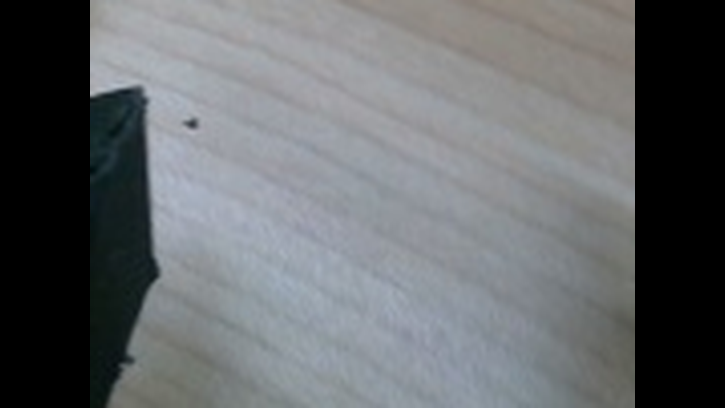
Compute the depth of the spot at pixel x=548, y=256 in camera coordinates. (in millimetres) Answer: About 124 mm
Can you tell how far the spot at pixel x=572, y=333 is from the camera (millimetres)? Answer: About 121 mm
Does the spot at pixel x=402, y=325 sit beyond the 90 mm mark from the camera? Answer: Yes
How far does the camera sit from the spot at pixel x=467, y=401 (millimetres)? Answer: About 119 mm
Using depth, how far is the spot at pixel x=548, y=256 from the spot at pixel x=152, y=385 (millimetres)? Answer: About 56 mm
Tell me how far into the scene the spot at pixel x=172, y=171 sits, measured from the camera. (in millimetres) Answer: About 130 mm
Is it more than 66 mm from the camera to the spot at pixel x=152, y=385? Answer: Yes
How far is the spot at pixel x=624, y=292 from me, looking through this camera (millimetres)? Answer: About 122 mm
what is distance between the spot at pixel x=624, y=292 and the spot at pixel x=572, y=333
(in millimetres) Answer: About 9 mm
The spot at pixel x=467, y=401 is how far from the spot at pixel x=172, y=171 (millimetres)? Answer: About 53 mm
